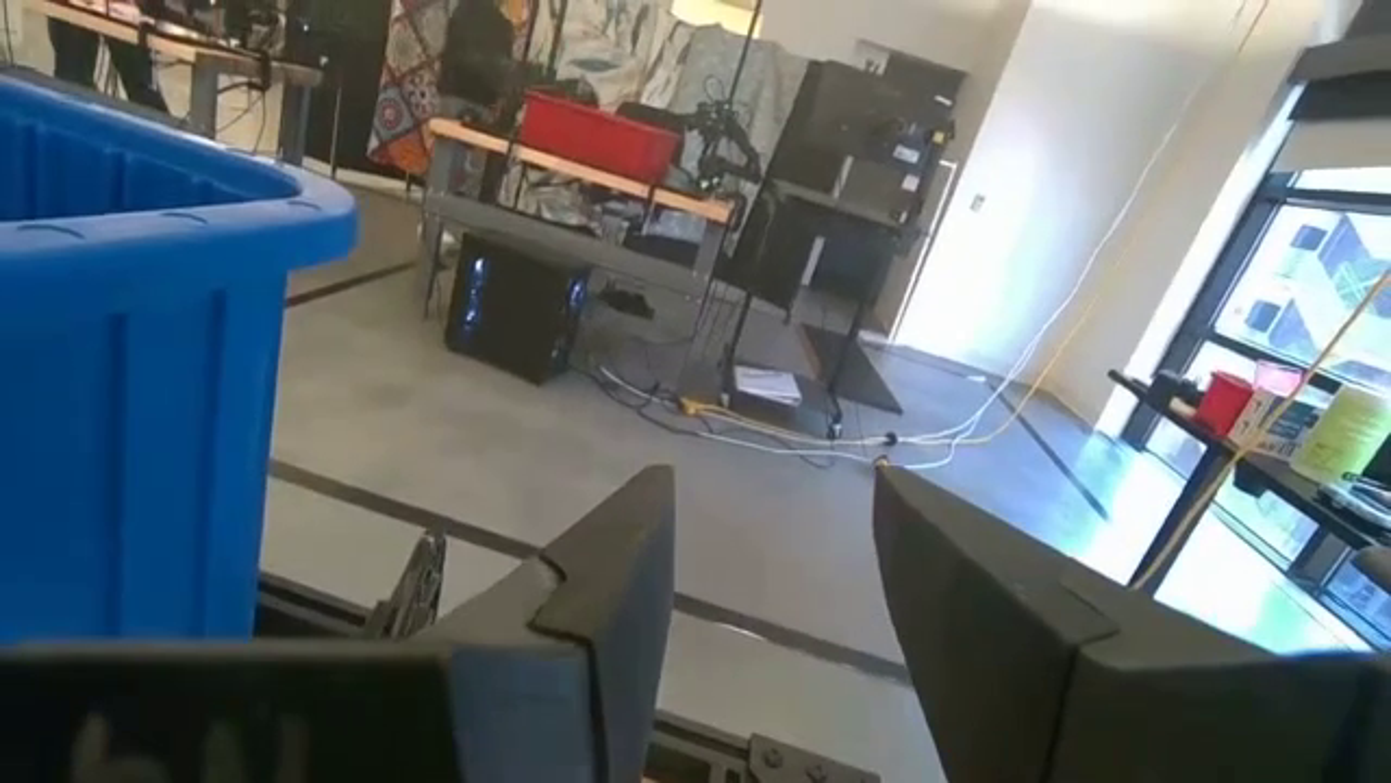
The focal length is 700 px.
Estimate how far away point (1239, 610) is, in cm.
274.0
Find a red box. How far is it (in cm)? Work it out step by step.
Position in the image: (572, 131)
Endpoints: (524, 117), (670, 161)
Span in the image = sqrt((670 - 524)**2 + (161 - 117)**2) = 152 px
Physical span ~ 59.9 cm
Distance from the camera = focal length * physical span / span in the image = 700 * 59.9 / 152 = 275.9 cm
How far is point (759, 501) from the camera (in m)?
2.443
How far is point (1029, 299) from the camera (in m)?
4.138
